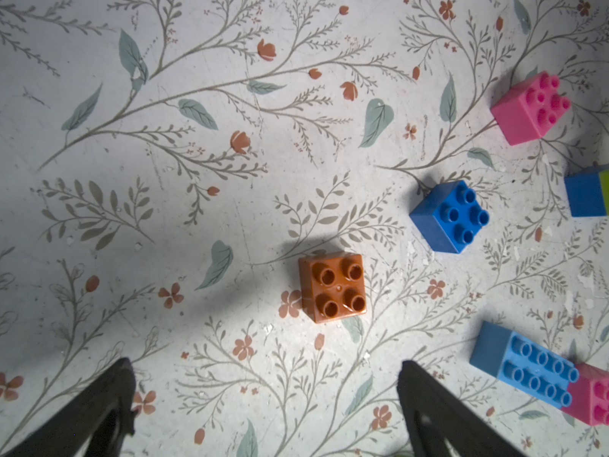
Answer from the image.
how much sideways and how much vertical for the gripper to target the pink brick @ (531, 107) 6.8 in right, 3.1 in up
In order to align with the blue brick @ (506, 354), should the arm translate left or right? Right
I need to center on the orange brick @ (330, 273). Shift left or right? Right
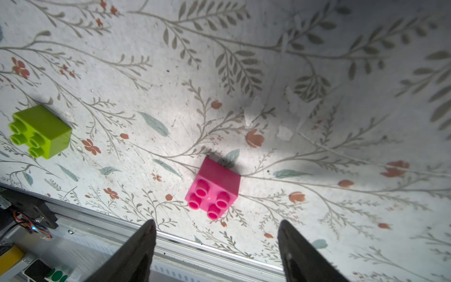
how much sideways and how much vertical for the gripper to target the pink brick 0.2 in left, 0.1 in up
